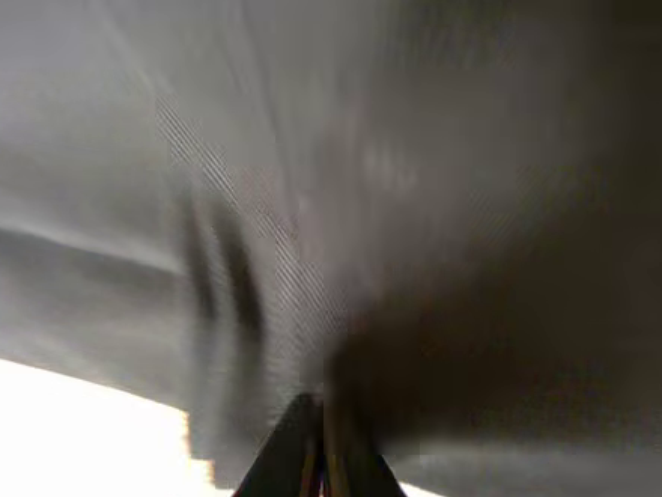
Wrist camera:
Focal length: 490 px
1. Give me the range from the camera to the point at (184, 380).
The camera is 141 millimeters from the point at (184, 380).
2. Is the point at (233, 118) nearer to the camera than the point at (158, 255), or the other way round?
The point at (233, 118), by the look of it.
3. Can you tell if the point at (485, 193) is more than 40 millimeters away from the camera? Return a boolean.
true
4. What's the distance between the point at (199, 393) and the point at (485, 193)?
Close to 99 millimeters.
